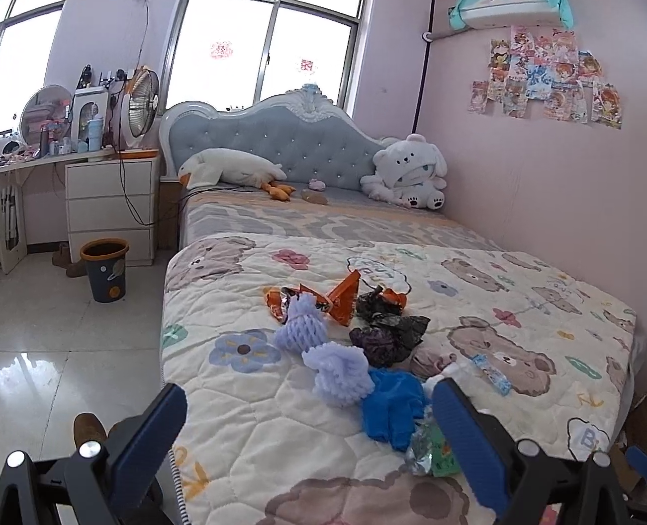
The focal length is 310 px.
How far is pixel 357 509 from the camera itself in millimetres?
175

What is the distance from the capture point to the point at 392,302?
490 millimetres

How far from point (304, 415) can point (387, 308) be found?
26.0 centimetres

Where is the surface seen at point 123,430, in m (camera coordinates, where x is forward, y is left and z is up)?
(0.066, 0.059, -0.048)

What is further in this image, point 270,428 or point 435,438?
point 270,428

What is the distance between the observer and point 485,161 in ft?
6.228

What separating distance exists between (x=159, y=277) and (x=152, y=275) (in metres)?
0.057

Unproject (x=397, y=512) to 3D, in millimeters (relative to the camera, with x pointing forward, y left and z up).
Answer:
(174, -61, -192)

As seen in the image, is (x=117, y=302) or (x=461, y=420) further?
(x=117, y=302)

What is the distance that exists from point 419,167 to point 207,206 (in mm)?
1644

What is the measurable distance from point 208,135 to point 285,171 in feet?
1.963

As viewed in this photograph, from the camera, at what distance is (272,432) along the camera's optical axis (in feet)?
0.778

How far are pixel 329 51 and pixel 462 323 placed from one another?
253.0 cm

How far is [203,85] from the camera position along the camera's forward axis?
1886 millimetres

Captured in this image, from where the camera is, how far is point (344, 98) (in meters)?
2.352

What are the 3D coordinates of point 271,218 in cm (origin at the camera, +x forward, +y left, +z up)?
(108.4, 18.6, 15.9)

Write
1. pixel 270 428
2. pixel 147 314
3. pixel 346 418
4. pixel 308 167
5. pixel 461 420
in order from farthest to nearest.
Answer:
pixel 308 167, pixel 147 314, pixel 346 418, pixel 270 428, pixel 461 420

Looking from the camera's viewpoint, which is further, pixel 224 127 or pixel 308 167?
pixel 308 167

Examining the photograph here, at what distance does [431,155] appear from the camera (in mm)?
2110

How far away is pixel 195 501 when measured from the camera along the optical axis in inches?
6.59

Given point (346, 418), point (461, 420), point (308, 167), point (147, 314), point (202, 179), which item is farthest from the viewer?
point (308, 167)

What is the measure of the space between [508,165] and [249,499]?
219.8cm

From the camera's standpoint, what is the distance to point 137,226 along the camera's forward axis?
158.1 centimetres
